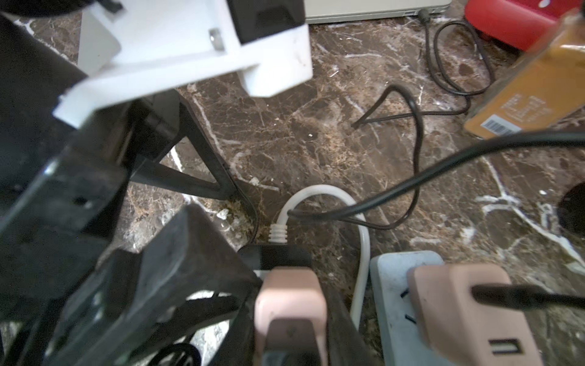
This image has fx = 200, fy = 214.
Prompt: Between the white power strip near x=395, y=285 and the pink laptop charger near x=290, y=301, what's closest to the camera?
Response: The pink laptop charger

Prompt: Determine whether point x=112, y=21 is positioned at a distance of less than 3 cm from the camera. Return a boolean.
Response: False

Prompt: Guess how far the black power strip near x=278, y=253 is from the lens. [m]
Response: 0.124 m

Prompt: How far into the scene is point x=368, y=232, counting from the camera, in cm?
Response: 16.9 cm

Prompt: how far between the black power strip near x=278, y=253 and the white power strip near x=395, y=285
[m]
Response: 0.078 m

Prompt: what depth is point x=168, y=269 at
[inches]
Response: 2.1 in

